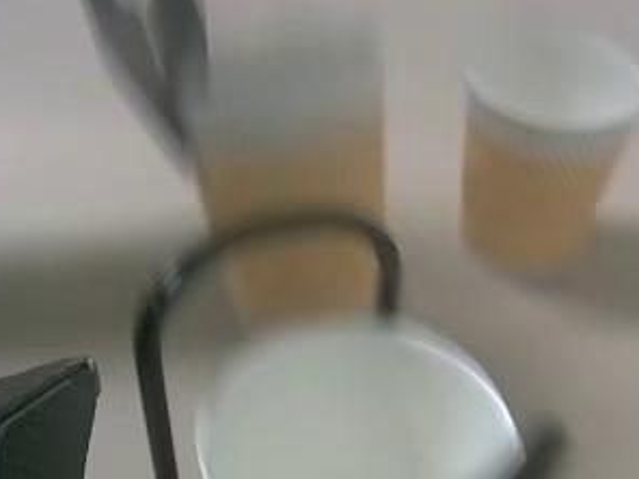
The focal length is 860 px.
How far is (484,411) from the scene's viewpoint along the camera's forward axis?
18.2 centimetres

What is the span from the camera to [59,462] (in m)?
0.09

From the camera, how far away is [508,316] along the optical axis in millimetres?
365

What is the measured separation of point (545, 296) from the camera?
376 millimetres

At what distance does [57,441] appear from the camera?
8.6cm

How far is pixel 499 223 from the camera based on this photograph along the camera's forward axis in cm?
36.9

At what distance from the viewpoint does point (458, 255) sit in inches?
15.40

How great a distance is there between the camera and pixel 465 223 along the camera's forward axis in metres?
0.39

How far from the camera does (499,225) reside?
37.0 cm
